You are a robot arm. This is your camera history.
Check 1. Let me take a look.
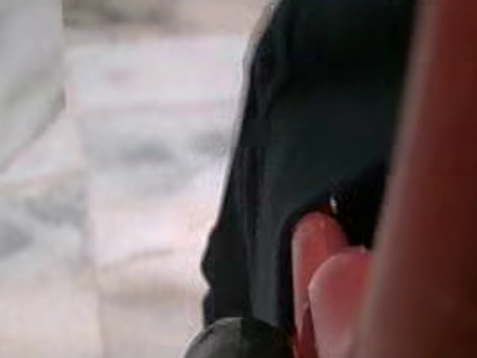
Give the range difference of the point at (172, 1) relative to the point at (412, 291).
Roughly 1.014 metres
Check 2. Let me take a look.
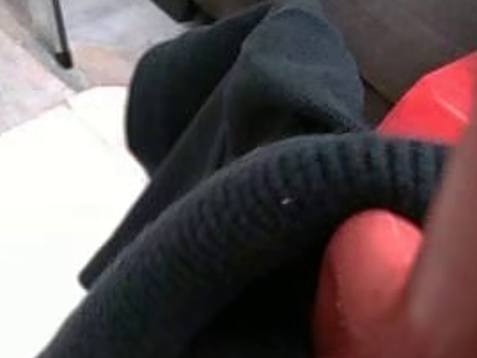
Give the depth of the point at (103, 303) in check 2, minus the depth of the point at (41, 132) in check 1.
-0.940 metres
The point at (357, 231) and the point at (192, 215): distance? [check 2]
Roughly 0.017 metres
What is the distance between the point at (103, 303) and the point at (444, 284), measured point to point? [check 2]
Roughly 0.038 metres
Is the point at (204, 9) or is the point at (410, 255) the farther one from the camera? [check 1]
The point at (204, 9)
